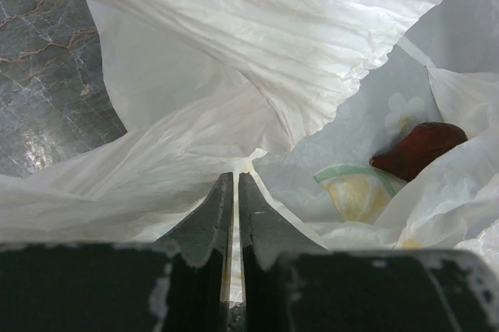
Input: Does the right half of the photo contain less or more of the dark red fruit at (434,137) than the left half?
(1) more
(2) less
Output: (1)
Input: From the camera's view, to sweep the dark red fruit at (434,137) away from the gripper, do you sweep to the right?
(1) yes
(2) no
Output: (1)
